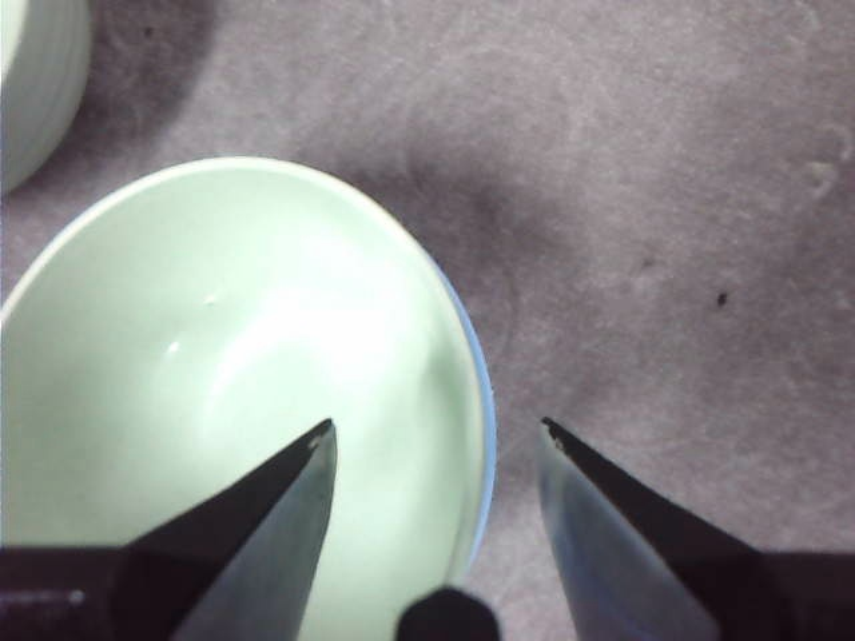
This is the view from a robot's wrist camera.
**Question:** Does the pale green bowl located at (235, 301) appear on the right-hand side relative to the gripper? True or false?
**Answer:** False.

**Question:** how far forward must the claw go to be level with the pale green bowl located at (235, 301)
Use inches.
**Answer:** 2.7 in.

